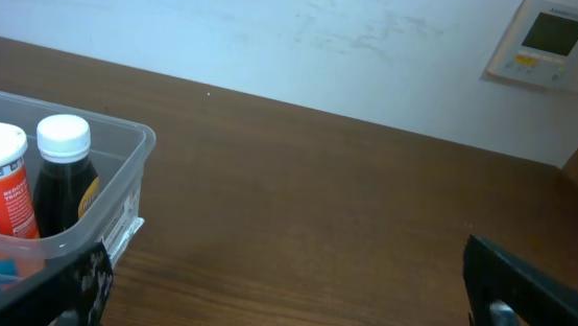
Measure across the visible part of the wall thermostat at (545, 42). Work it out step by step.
True span: about 13.5 cm
Edges: (536, 84), (555, 3)
Apparent span = sqrt((555 - 536)^2 + (84 - 3)^2) = 83 px
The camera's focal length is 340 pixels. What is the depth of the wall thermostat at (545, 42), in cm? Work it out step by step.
Depth = focal length * true span / apparent span = 340 * 13.5 / 83 = 55.3 cm
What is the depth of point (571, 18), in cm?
55.3
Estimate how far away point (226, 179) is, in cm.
39.6
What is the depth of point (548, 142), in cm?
66.2
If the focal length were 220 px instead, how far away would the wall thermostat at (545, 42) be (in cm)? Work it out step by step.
Depth = focal length * true span / apparent span = 220 * 13.5 / 83 = 35.8 cm
